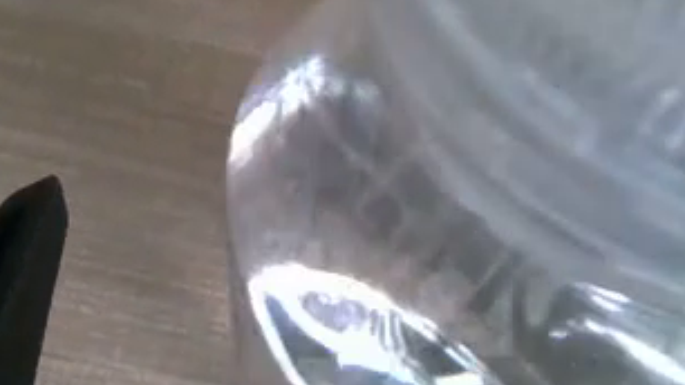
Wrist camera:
the surface at x=122, y=162 depth estimate	228 millimetres
the surface at x=104, y=289 camera distance	209 millimetres
the surface at x=135, y=339 distance from lens	205 millimetres
depth at the surface at x=227, y=52	255 millimetres
the surface at x=133, y=133 distance from lens	234 millimetres
range to the surface at x=92, y=166	225 millimetres
